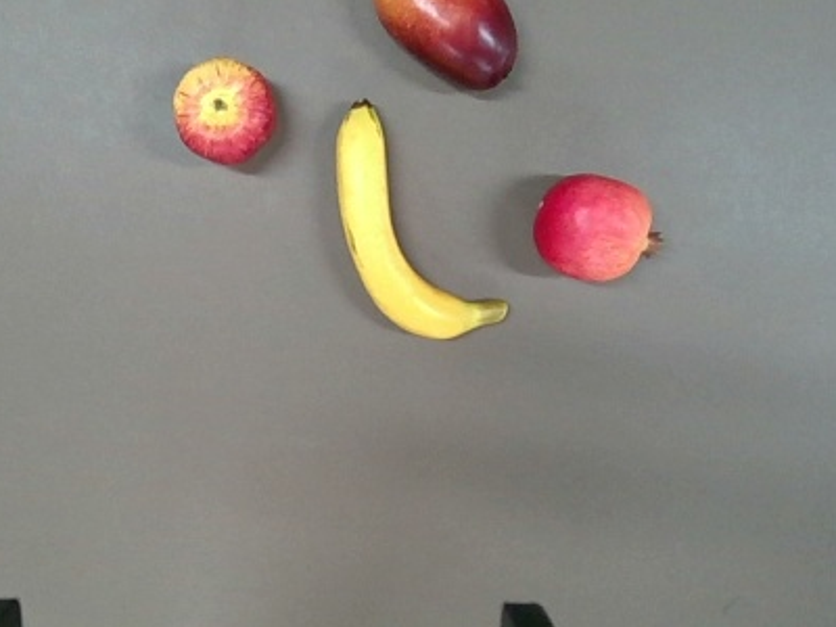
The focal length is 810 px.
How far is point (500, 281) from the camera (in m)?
0.624
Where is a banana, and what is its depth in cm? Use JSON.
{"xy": [433, 314], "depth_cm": 59.6}
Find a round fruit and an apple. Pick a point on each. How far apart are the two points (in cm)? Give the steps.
Round fruit: pixel (594, 220), depth: about 54.7 cm
Apple: pixel (224, 95), depth: about 54.7 cm
Offset across the image: about 26.4 cm
Depth offset = 54.7 - 54.7 = 0.0 cm
Distance = sqrt(offset across the image^2 + depth offset^2) = sqrt(26.4^2 + 0.0^2) = 26.4 cm
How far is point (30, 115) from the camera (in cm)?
61.5
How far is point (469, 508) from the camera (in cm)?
65.7
